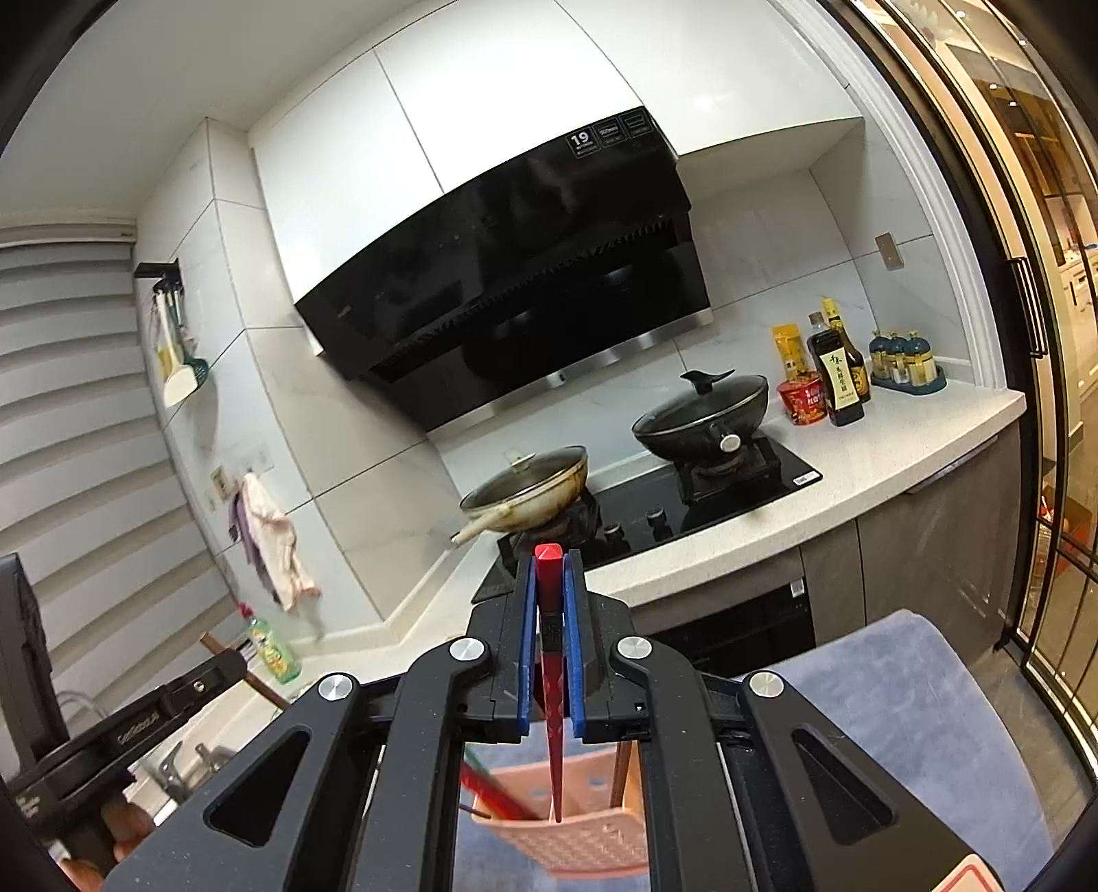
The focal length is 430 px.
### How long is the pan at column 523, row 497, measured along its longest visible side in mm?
Approximately 290 mm

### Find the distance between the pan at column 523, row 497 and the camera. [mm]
Approximately 857 mm

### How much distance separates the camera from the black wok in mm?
Approximately 762 mm

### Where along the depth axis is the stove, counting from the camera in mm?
Approximately 806 mm

